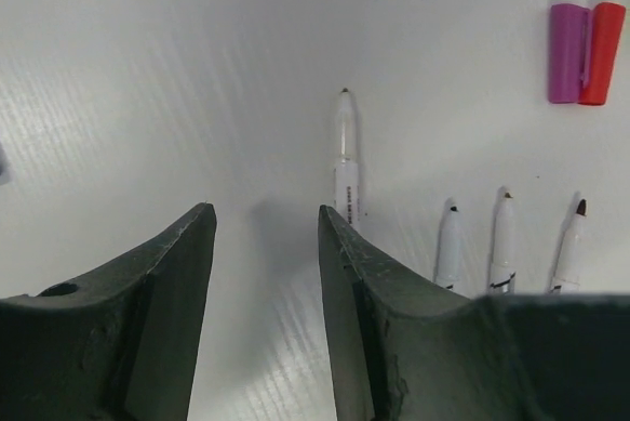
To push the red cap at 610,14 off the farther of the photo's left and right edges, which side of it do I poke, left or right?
right

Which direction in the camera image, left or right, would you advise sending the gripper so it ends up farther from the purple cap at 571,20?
left

